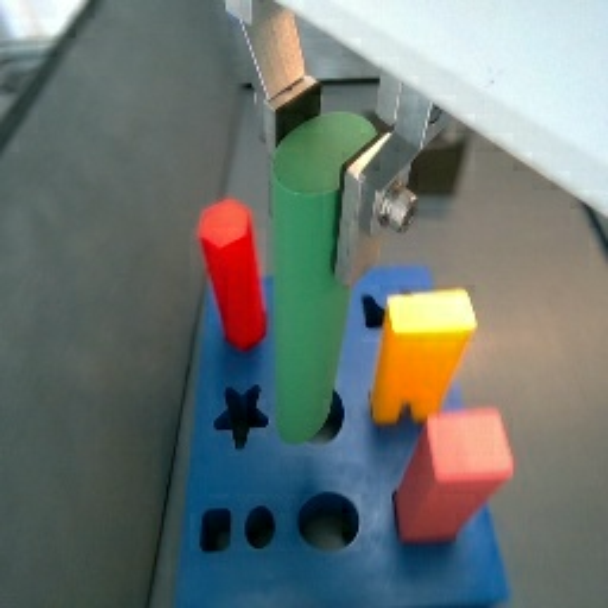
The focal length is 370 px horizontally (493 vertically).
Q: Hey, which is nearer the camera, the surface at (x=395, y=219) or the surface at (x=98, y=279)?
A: the surface at (x=395, y=219)
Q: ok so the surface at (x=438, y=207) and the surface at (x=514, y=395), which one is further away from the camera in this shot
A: the surface at (x=438, y=207)
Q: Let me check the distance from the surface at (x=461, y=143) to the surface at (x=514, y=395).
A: 23.9 cm
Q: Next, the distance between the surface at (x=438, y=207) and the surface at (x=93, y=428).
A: 44.4 cm
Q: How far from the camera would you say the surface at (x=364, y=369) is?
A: 33.4 cm
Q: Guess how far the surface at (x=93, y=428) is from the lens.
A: 30.6 cm
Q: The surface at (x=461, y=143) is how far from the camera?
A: 46.3 cm
